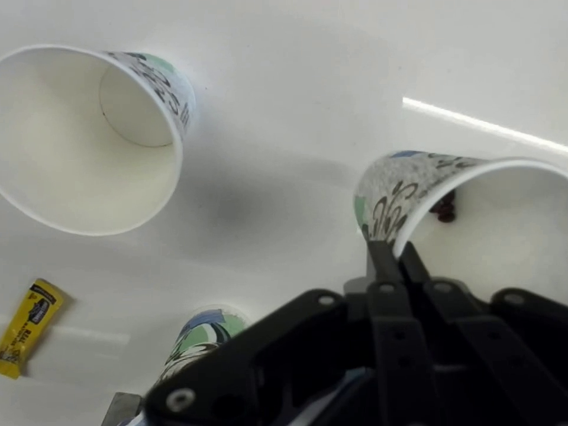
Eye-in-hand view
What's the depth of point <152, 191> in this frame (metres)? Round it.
That's 0.24 m.

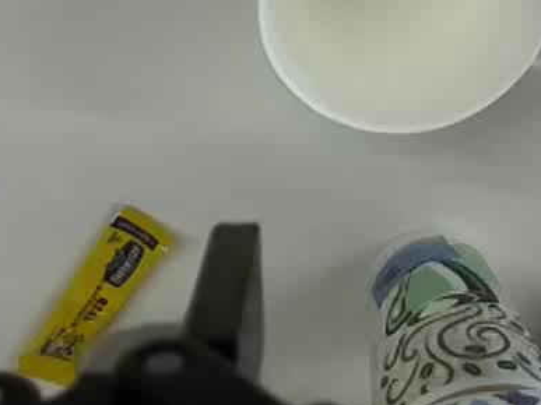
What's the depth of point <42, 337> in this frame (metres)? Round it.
That's 0.50 m.

